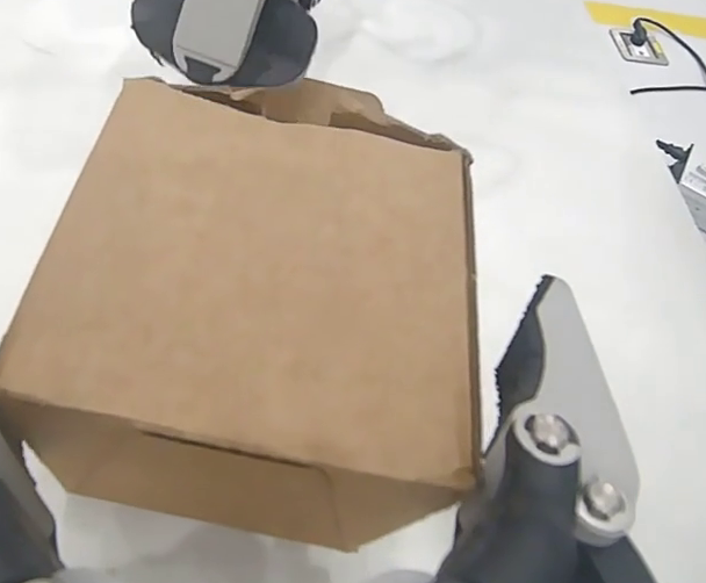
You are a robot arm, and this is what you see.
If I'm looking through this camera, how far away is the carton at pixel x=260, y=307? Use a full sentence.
The carton at pixel x=260, y=307 has a depth from the camera of 0.098 m.
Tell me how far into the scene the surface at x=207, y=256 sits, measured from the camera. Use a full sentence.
The camera's distance to the surface at x=207, y=256 comes out to 0.101 m.
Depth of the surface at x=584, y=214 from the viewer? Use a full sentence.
From the look of it, the surface at x=584, y=214 is 0.254 m from the camera.
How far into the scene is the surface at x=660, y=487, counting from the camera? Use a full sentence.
The depth of the surface at x=660, y=487 is 0.195 m.
